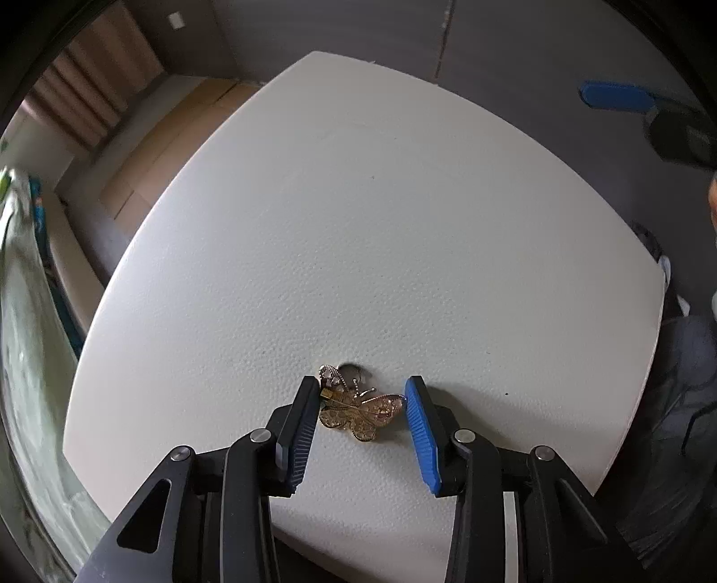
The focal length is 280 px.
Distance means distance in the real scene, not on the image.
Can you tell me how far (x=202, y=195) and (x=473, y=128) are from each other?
0.177 meters

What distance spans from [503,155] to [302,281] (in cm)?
14.4

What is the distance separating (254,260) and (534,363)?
0.155 m

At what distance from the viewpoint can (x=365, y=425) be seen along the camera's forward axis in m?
0.119

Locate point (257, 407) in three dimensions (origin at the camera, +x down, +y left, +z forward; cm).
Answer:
(4.7, 5.1, 12.3)

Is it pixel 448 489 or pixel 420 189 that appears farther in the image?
pixel 420 189

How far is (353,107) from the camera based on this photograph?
0.472 ft

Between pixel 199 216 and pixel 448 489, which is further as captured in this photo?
pixel 199 216

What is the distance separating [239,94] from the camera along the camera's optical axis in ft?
2.244

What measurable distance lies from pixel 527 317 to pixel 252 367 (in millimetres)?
141

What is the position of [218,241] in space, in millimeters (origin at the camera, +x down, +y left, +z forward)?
(-39, 78, 135)

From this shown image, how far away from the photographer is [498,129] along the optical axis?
13.9cm

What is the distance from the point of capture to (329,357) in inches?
4.94

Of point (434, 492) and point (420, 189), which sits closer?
point (434, 492)

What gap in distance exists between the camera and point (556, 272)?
0.127 meters

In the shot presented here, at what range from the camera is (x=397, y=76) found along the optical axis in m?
0.147

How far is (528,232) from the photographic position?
0.130m

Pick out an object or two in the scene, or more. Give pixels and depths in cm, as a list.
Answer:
- gold butterfly brooch [359,411]: 11.9 cm
- tabletop [380,234]: 13.3 cm
